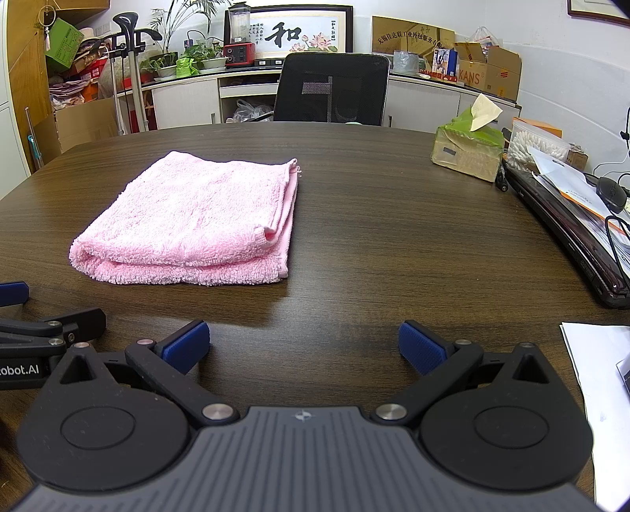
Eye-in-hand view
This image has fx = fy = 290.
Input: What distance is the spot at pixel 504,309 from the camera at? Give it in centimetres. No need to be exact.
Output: 17 cm
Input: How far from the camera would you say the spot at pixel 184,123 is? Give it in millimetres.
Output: 1426 mm
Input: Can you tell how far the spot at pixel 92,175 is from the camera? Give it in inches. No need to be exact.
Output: 14 in
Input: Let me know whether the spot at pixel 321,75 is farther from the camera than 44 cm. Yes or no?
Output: yes
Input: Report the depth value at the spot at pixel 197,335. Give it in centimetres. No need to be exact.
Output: 11 cm
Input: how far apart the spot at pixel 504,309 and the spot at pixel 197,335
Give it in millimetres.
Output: 186 mm
